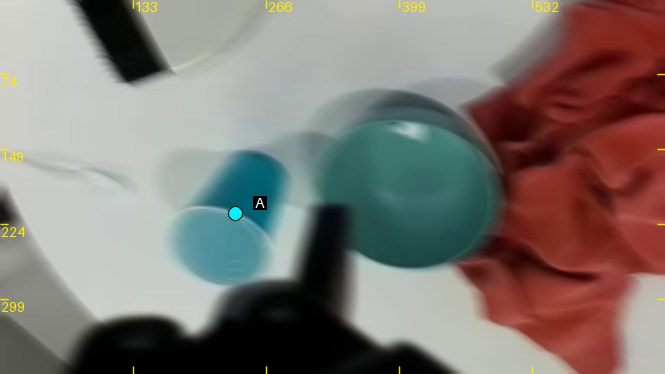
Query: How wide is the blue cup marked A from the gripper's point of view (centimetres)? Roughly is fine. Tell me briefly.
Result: Around 7cm across.
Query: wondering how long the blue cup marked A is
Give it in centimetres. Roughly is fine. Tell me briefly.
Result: My estimate is 13cm.
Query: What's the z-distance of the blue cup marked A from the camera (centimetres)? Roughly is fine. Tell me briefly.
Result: Approximately 70cm.
